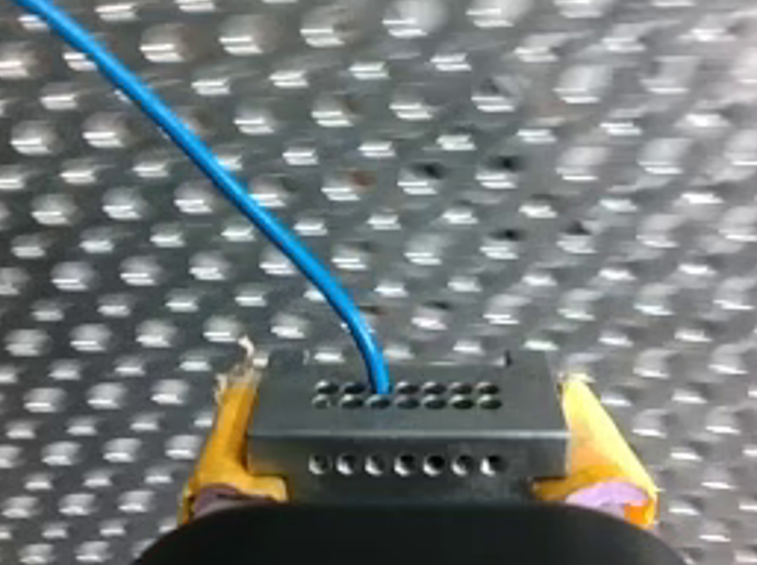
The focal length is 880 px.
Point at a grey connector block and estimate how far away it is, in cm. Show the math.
Pixel: (452, 439)
Opposite edges: (251, 426), (564, 426)
Apparent size = 564 - 251 = 313 px
Actual size ≈ 4.1 cm
Distance from the camera = focal length · actual size / apparent size = 880 · 4.1 / 313 = 11.5 cm
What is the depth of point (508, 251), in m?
0.235
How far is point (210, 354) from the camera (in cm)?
25.8
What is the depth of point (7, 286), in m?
0.254
